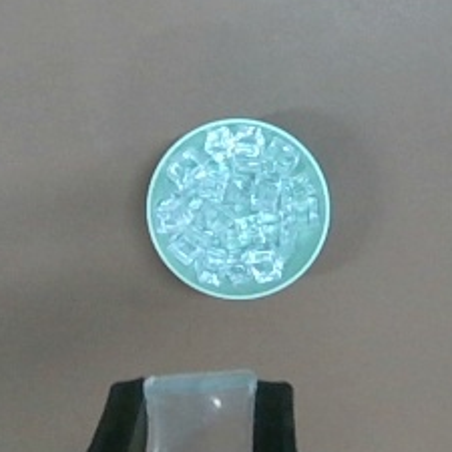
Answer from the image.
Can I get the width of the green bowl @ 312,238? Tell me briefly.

About 134 mm, judging by the image.

